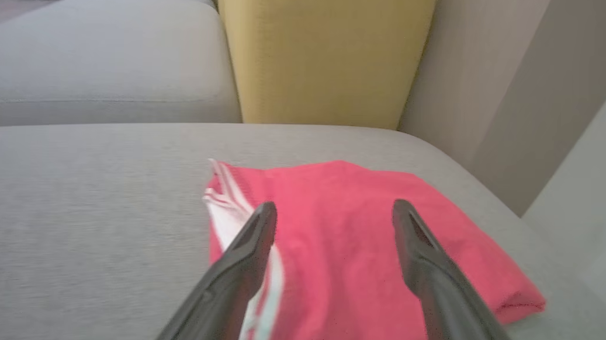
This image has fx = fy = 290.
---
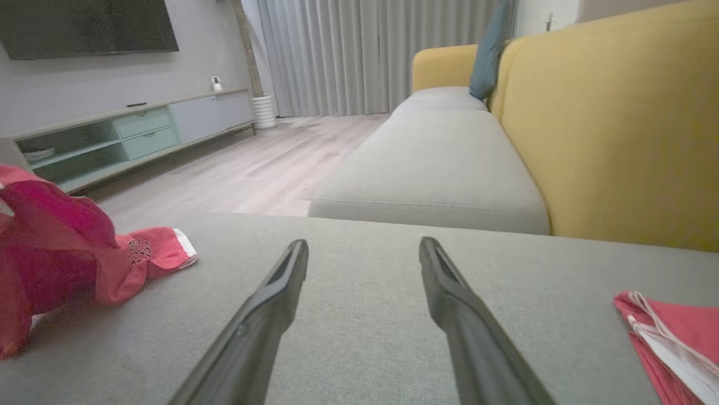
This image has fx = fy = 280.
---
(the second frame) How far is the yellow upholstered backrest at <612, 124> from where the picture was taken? About 16.6 inches
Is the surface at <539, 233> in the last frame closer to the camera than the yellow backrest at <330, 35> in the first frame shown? Nope
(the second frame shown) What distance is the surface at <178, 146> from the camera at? About 89.2 inches
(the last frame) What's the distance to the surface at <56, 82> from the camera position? About 67.7 inches
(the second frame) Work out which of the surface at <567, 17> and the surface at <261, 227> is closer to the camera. The surface at <261, 227>
